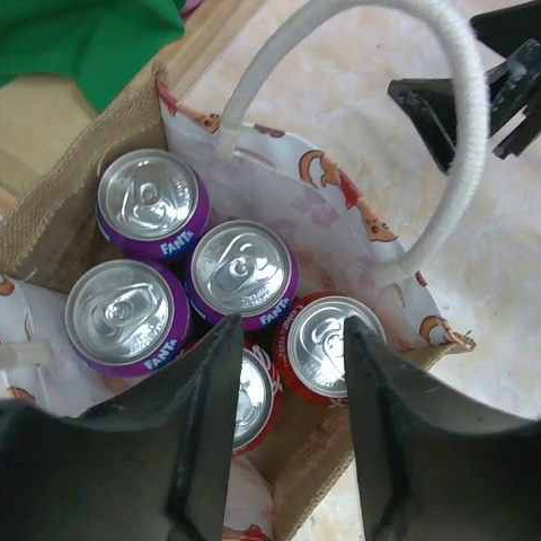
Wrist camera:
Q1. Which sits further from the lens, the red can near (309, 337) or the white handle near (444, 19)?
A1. The red can.

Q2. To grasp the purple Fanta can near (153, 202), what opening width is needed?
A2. 5.9 cm.

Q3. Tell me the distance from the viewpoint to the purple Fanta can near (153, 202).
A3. 23.9 cm.

